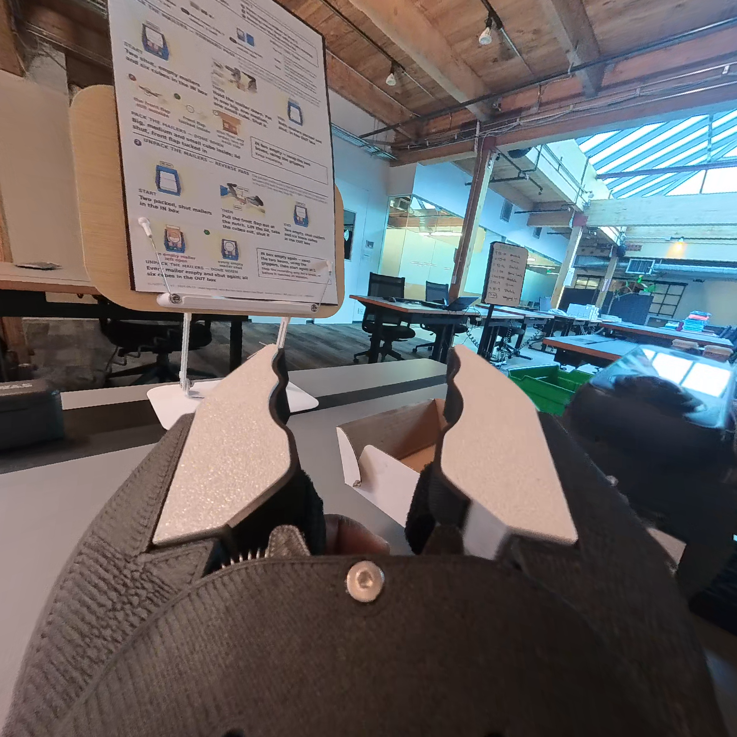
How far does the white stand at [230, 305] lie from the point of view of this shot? Seen from the camera, the white stand at [230, 305] lies at a depth of 41.0 centimeters.
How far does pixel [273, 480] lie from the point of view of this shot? Seen from the camera, pixel [273, 480] lies at a depth of 7.0 centimeters.
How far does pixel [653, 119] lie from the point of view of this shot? Seen from the camera, pixel [653, 119] lies at a depth of 318.7 centimeters.
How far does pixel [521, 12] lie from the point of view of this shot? Seen from the camera, pixel [521, 12] lies at a depth of 284.2 centimeters.
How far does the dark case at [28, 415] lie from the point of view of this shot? Seen from the camera, the dark case at [28, 415] lies at a depth of 30.9 centimeters.
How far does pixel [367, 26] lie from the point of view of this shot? Seen from the camera, pixel [367, 26] lies at a depth of 327.8 centimeters.
